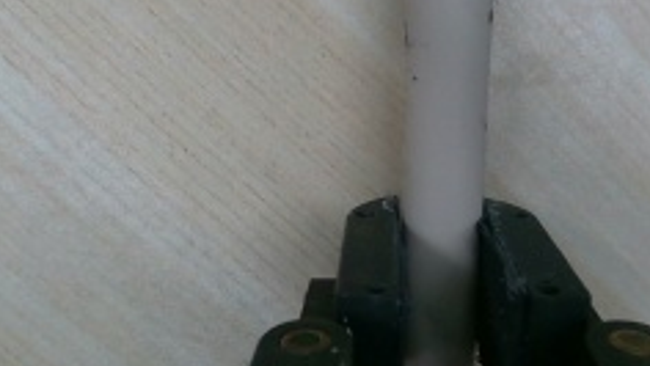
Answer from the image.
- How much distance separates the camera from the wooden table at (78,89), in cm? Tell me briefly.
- The range from the camera to the wooden table at (78,89) is 11.1 cm.
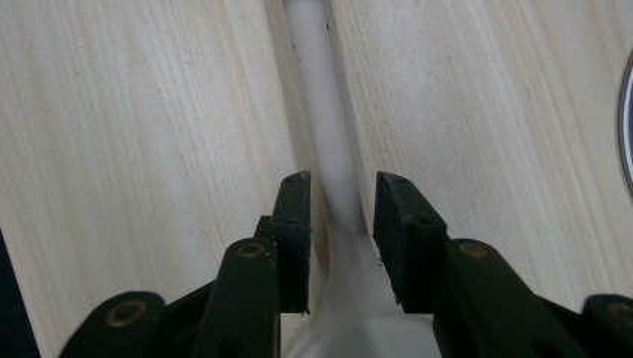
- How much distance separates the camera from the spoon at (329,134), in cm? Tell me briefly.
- The range from the camera to the spoon at (329,134) is 11.0 cm.
